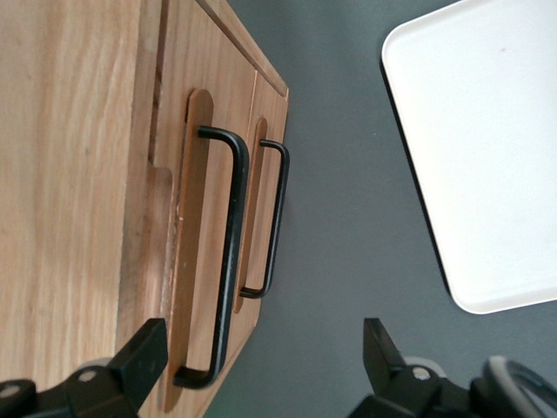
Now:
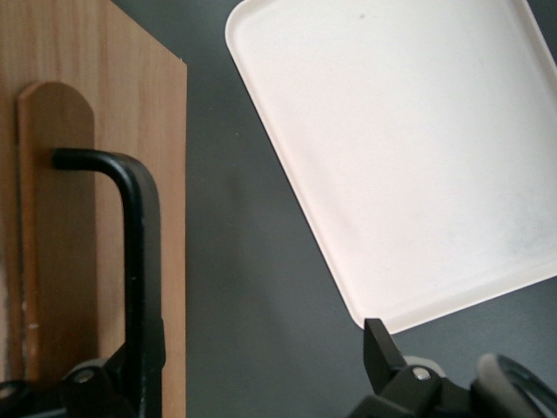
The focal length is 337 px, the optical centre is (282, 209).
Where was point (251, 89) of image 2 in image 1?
[394, 98]
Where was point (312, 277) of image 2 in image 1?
[421, 260]
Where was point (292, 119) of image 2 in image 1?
[427, 128]
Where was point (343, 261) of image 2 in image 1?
[450, 250]
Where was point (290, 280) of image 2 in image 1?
[401, 260]
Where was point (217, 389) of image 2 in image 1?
[321, 342]
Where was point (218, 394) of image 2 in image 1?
[321, 347]
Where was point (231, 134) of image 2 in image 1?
[369, 133]
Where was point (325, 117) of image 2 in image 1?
[456, 130]
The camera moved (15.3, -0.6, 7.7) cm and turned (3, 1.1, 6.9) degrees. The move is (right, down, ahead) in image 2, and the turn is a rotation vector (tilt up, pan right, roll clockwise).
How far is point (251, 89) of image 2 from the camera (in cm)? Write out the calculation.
Match in image 1: (394, 98)
Lens distortion: small
With the camera's turn undone = (394, 98) rotated by (-3, -1.1, -6.9) degrees = (372, 106)
Disparity in x = 372 - 251 = 121 px
Pixels from centre = 372 - 282 = 90 px
Depth = (focal length * move right - pixels from centre * move ahead) / disparity = (337 * 15.3 - 90 * 7.7) / 121 = (5156.1 - 693) / 121 = 4463.1 / 121 = 36.9 cm
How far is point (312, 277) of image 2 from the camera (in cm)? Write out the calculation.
Match in image 1: (421, 260)
Lens distortion: small
With the camera's turn undone = (421, 260) rotated by (-3, -1.1, -6.9) degrees = (421, 261)
Disparity in x = 421 - 312 = 109 px
Pixels from centre = 421 - 282 = 139 px
Depth = (focal length * move right - pixels from centre * move ahead) / disparity = (337 * 15.3 - 139 * 7.7) / 109 = (5156.1 - 1070.3) / 109 = 4085.8 / 109 = 37.5 cm
